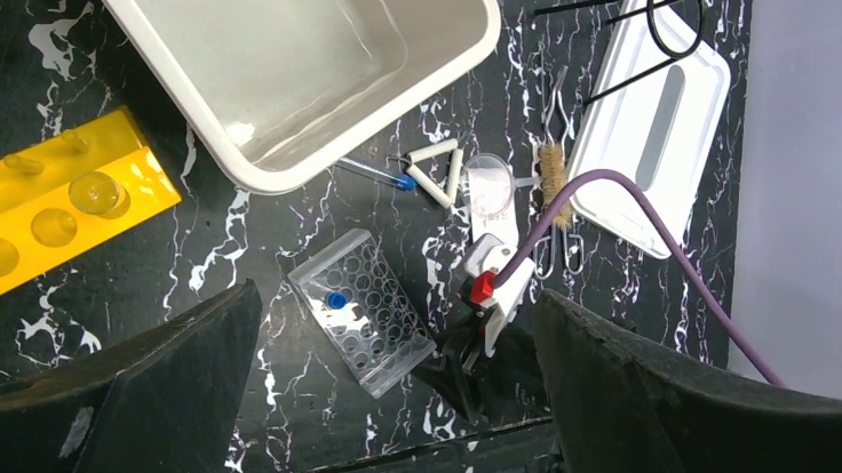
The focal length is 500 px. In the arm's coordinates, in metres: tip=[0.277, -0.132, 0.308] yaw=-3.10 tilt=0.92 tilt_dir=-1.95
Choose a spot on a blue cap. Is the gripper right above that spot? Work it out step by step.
Blue cap: at (336, 301)
Spot straight below the gripper: (230, 233)
Gap right in the picture ~ 0.091 m
Gap up in the picture ~ -0.064 m
Picture right, in the arm's axes = (cos(yaw), sin(yaw)) = (cos(-3.10), sin(-3.10)) = (-0.999, -0.042)
Picture up, in the arm's axes = (-sin(yaw), cos(yaw)) = (0.042, -0.999)
Move = gap right * picture right + gap up * picture up = 0.091 * (-0.999, -0.042) + (-0.064) * (0.042, -0.999) = (-0.094, 0.060) m
Target = tip + move = (0.277, -0.132) + (-0.094, 0.060) = (0.183, -0.072) m
Length of the move = sqrt((-0.094)**2 + 0.060**2) = 0.112 m
Lined up (within 0.02 m)? 0.112 >= 0.02, so no
